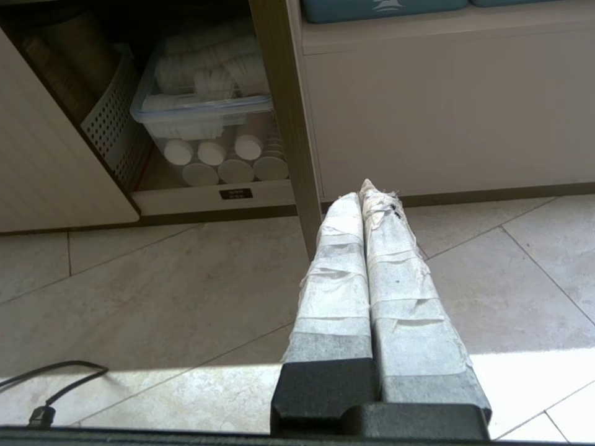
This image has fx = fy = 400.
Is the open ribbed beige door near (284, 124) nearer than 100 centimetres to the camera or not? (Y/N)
Y
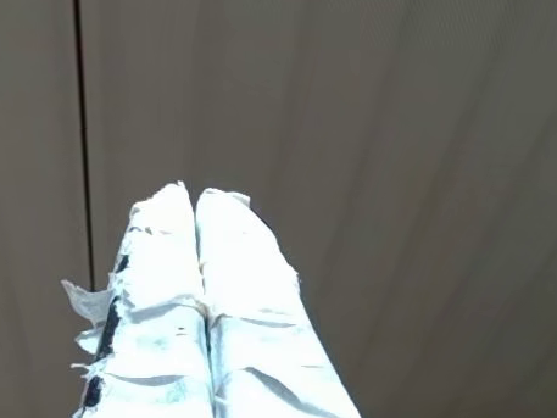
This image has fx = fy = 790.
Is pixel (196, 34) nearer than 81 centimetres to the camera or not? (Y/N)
Y
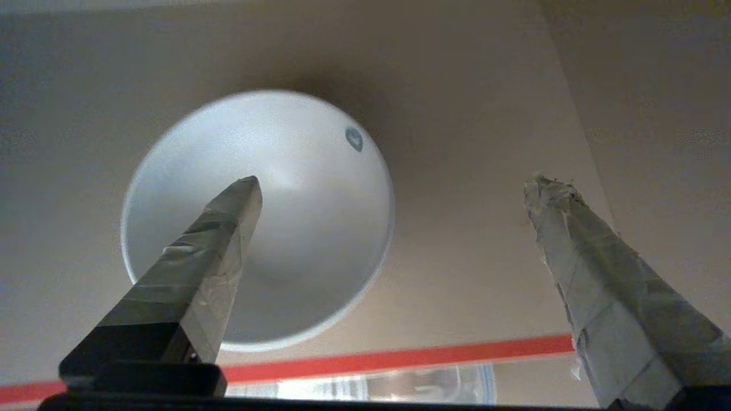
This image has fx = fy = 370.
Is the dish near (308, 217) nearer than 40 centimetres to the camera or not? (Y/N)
Y
